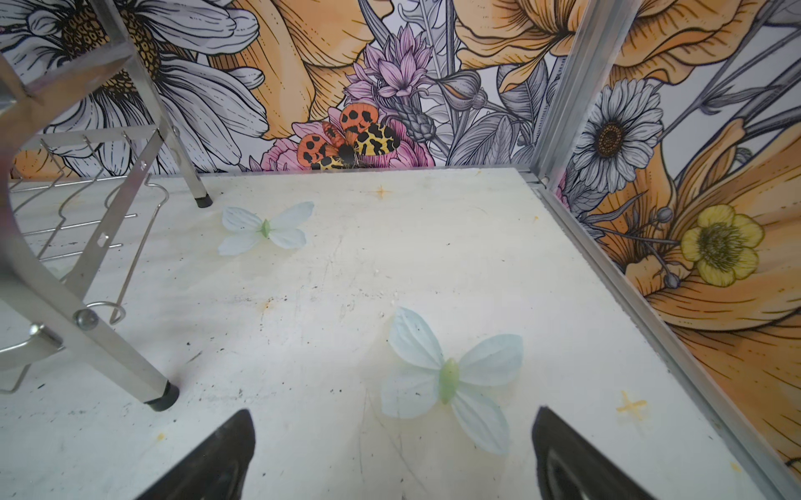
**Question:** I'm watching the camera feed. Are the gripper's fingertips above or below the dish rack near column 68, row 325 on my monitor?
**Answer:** below

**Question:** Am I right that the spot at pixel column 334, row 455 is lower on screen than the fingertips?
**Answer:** yes

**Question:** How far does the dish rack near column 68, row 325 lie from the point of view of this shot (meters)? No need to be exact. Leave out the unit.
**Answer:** 0.13

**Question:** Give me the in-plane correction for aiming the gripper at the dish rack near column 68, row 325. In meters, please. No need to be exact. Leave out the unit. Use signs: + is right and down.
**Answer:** [-0.15, -0.01]

